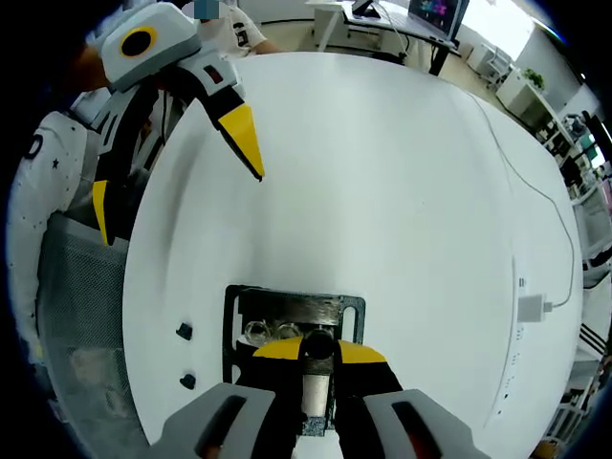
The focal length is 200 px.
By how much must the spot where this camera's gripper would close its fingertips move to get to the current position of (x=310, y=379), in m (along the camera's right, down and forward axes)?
(-0.008, 0.054, 0.017)

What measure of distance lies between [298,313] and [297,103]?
0.283m

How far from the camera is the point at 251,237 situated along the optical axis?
203mm

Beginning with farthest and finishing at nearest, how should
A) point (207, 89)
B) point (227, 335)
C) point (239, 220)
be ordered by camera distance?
point (239, 220), point (227, 335), point (207, 89)

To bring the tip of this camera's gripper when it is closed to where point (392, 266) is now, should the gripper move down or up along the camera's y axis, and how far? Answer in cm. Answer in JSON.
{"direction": "up", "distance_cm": 3.7}

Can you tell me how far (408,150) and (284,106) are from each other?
190mm

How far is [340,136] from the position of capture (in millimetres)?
237

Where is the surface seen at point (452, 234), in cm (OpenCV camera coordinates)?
(16.8, -0.9, 20.7)

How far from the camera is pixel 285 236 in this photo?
20.3 cm

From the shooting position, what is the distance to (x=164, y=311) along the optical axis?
18.0 cm

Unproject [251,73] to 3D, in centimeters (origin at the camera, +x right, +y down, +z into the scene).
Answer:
(-12.6, -33.6, 28.5)

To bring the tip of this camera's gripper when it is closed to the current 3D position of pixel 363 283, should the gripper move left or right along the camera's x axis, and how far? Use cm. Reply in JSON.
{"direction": "right", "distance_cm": 4.4}

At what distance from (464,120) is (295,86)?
330 mm

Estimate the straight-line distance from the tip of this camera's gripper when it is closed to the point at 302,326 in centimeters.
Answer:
2.0

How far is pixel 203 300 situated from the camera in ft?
0.608

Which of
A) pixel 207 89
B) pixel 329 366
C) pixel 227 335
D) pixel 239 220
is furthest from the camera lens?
pixel 239 220

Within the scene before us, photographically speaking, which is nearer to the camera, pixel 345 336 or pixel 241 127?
pixel 241 127

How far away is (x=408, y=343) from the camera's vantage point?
178mm

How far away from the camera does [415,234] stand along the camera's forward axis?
206 millimetres

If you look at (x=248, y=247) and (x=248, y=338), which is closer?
(x=248, y=338)

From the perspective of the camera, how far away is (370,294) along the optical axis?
0.191 m

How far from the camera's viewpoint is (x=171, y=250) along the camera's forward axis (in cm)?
19.8

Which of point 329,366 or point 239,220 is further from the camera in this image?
point 239,220

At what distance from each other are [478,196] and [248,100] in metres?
0.386

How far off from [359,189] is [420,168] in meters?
0.097

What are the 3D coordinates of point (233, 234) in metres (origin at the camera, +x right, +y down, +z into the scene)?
(-0.086, -0.008, 0.203)
